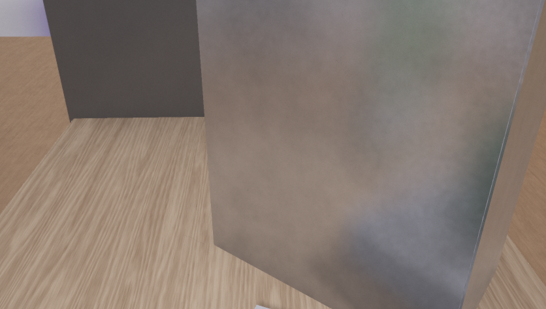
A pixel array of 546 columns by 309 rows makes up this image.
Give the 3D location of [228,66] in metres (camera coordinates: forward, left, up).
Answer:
(0.621, 0.057, 0.113)

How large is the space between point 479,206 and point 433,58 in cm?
15.6

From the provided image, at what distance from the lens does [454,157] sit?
0.48m

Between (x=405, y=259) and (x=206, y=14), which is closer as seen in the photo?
(x=405, y=259)

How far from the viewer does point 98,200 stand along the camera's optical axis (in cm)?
91.6

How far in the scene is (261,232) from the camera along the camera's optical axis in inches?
28.04

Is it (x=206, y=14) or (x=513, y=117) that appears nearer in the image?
(x=513, y=117)

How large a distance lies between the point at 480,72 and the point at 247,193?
372 mm

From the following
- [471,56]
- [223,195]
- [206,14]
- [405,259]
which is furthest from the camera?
[223,195]

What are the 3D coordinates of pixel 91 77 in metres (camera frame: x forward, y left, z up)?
(1.187, 0.447, 0.190)

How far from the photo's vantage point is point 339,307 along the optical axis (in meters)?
0.67

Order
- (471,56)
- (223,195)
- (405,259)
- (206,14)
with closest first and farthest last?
(471,56) < (405,259) < (206,14) < (223,195)

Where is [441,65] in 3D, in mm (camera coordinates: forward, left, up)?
(450, -157, 83)

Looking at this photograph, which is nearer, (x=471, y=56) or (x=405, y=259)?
(x=471, y=56)

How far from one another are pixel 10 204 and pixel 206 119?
1.551ft

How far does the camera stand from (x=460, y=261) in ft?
1.71

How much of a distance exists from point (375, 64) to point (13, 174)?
230.1 centimetres

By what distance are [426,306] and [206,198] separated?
478mm

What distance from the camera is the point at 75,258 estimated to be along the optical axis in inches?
30.44

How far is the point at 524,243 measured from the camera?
189.3 centimetres

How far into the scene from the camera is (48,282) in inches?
28.58

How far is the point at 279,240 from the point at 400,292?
0.18 meters

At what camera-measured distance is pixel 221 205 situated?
0.75m
